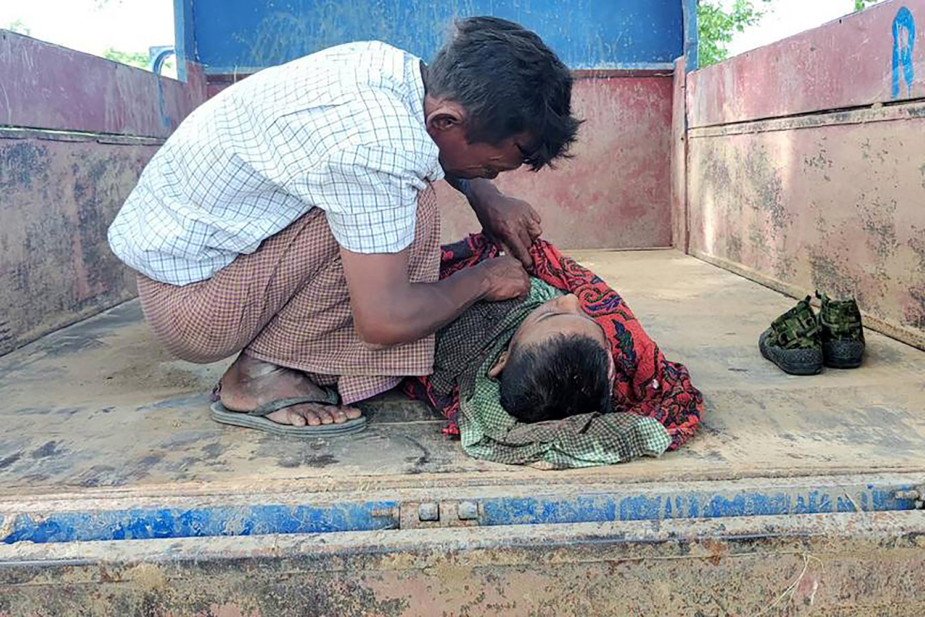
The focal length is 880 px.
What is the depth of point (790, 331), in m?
2.361
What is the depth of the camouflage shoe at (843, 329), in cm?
236.5
